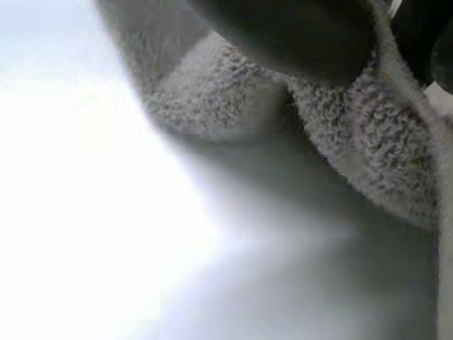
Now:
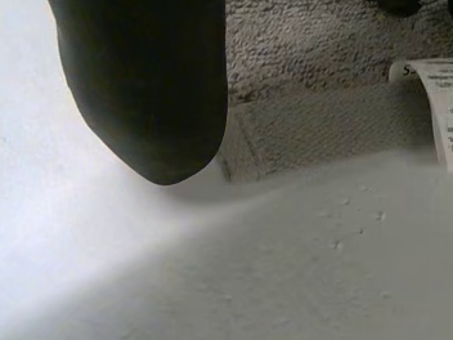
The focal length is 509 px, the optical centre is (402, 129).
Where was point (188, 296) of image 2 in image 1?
out of view
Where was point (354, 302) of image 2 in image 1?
out of view
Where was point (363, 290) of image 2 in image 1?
out of view
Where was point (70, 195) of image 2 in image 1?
out of view
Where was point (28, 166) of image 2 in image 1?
out of view
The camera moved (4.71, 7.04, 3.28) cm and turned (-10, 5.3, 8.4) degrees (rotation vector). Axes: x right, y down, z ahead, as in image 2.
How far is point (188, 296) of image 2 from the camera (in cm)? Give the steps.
Match in image 1: out of view, so can't triangulate
Depth ~ 9.6 cm
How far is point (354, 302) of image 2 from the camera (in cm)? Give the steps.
Match in image 1: out of view, so can't triangulate
Depth ~ 10.6 cm
